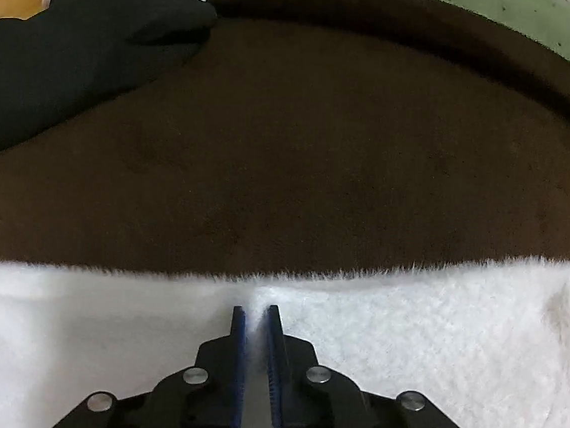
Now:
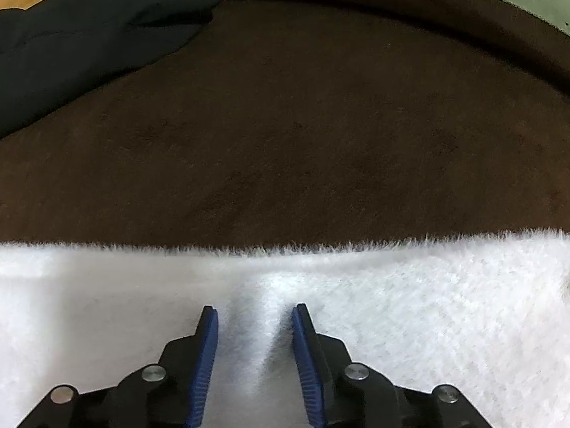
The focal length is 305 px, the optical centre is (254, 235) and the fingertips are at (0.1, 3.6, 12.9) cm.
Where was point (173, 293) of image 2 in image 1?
[174, 313]
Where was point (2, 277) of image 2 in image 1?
[4, 296]
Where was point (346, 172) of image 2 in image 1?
[340, 197]
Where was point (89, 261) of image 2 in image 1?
[92, 284]
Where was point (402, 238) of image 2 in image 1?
[390, 266]
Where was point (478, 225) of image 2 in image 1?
[466, 249]
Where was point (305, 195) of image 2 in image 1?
[299, 221]
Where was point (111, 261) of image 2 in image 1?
[113, 285]
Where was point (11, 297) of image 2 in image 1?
[15, 316]
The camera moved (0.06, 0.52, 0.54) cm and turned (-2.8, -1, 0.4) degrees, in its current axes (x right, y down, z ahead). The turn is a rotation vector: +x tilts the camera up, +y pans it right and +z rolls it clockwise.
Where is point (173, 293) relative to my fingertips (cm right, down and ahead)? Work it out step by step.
In image 1: (174, 313)
Lens distortion: small
With the camera's turn undone = (174, 313) rotated by (2.8, 1, -0.4) degrees = (181, 298)
Disparity in x = 181 − 173 = 8 px, too small to triangulate
Depth by eye ≈ 13.6 cm
Right of the camera = (x − centre x) × depth / focal length = (173 − 254) × 13.6 / 305 = -3.6 cm
Down from the camera = (y − centre y) × depth / focal length = (293 − 235) × 13.6 / 305 = 2.6 cm
Offset = (right, down, depth) − fingertips = (-3.6, 2.6, 13.6) − (0.1, 3.6, 12.9) = (-3.7, -1.0, 0.7) cm
Between the fingers? maybe
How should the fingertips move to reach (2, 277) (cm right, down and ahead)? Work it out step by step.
In image 1: (4, 296)
Lens distortion: too large to triangulate
Depth by eye ≈ 14.8 cm
Right of the camera ≈ -16.6 cm
Down from the camera ≈ 2.8 cm
Offset = (right, down, depth) − fingertips = (-16.6, 2.8, 14.8) − (0.1, 3.6, 12.9) = (-16.7, -0.8, 1.9) cm
Between the fingers? no
